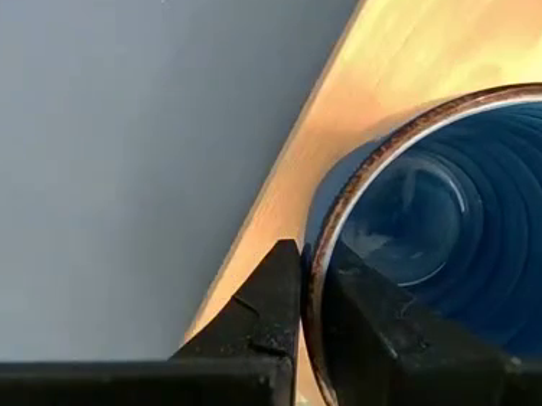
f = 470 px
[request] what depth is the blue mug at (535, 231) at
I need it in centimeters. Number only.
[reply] 14.2
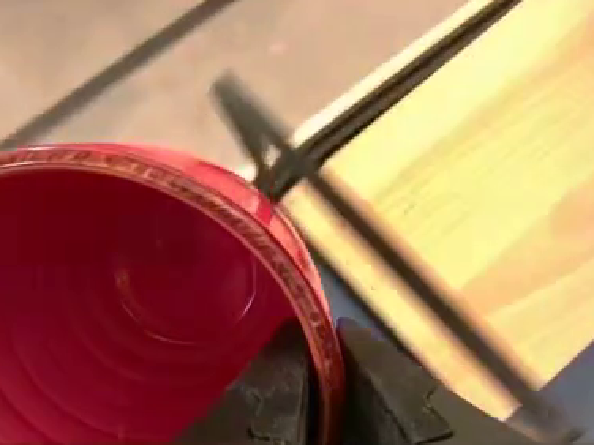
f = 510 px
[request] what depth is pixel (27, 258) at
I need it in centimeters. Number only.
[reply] 12.0
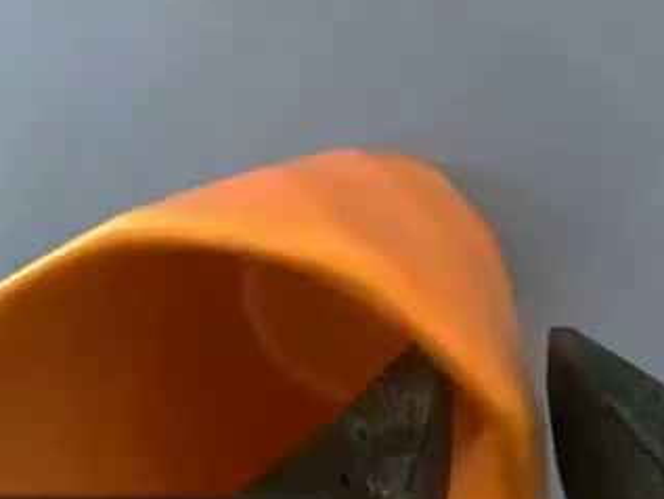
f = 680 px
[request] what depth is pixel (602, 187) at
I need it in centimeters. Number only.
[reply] 15.2
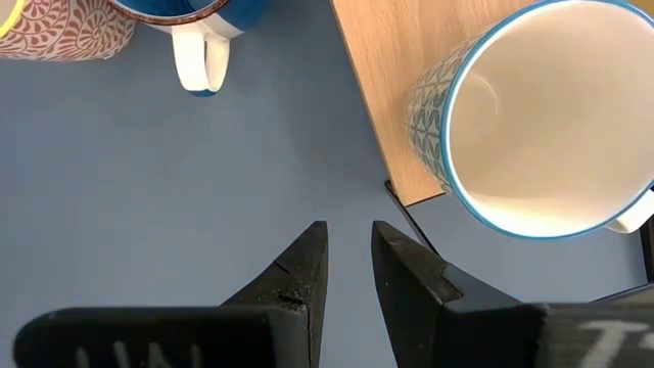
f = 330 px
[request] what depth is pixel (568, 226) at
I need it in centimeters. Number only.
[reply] 12.5
